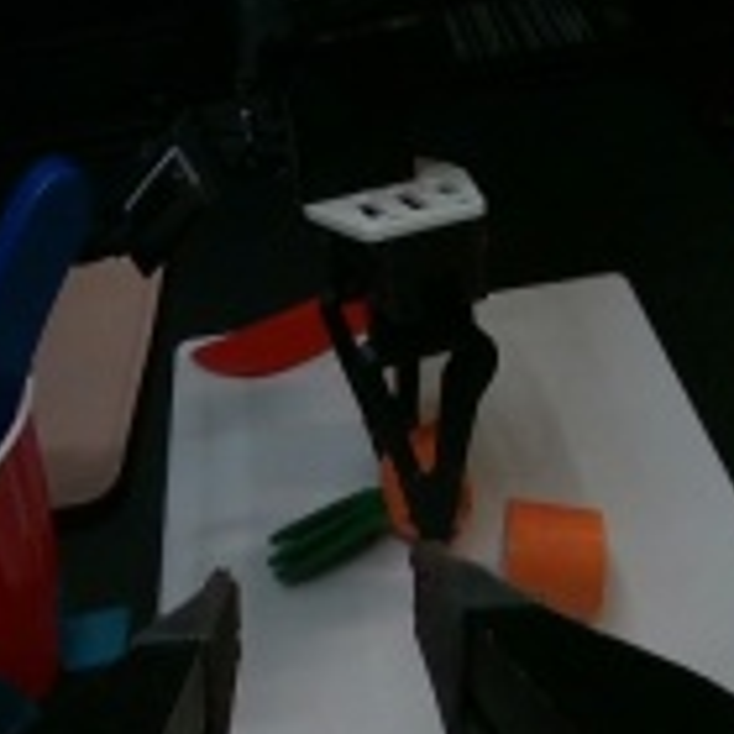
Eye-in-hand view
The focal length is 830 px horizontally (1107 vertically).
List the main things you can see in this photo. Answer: There are two robot grippers, a white board, a toy carrot with a green top, a separate orange piece, a red blade, a pinkish-beige board, and some blue and red objects at the left.
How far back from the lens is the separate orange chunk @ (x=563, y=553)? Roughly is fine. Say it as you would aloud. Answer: thirty-four centimetres
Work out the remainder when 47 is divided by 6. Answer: The remainder is 5, because 6 times 7 is 42 and 47 minus 42 is 5.
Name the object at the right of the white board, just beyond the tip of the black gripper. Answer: An orange chunk, like a toy carrot piece.
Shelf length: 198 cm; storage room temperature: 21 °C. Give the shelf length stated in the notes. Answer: 198 cm
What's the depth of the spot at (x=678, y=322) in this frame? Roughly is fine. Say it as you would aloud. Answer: forty-eight centimetres
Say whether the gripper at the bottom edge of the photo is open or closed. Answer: It's open.
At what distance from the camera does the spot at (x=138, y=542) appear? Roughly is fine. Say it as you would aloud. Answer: thirty-nine centimetres
